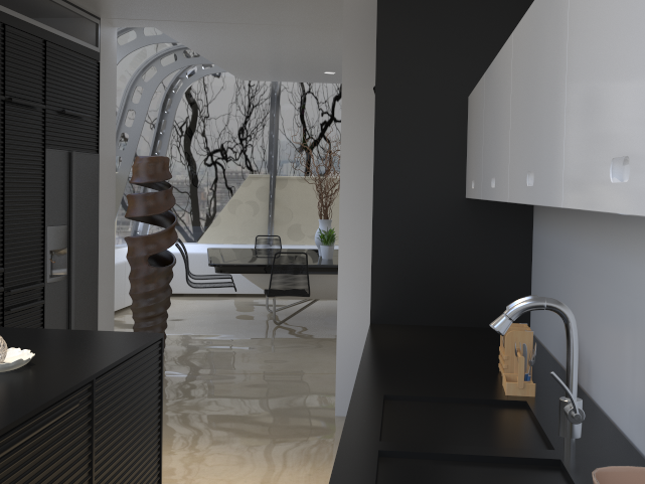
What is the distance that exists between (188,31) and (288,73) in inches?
112

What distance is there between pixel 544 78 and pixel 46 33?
4.90 meters

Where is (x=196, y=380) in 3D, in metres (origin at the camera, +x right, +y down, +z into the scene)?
(-1.01, 1.11, 7.15)

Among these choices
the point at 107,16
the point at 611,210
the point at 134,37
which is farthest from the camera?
the point at 134,37

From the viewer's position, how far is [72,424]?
3.08 metres

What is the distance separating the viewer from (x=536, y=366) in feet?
11.8

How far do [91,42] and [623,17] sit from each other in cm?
643

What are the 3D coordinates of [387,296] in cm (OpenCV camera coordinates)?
(34, 28, 464)

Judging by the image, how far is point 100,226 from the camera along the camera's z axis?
7.32m

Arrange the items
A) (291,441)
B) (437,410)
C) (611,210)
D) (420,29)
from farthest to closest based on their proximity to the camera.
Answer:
(291,441) → (420,29) → (437,410) → (611,210)

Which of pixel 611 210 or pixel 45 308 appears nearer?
pixel 611 210

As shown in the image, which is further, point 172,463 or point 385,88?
point 172,463

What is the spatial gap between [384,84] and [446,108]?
13.3 inches

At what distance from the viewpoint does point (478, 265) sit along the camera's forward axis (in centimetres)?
459

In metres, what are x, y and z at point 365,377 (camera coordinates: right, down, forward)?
(0.16, 0.50, 3.31)

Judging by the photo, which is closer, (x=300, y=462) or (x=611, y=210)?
(x=611, y=210)

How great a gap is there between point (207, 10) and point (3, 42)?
1.76 m

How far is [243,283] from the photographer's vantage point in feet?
41.4

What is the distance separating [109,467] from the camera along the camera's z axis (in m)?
3.48

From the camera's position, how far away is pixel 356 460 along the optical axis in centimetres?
230

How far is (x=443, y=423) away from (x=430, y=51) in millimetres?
2364

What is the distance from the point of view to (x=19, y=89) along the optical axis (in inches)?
228

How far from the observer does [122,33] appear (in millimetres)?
9179
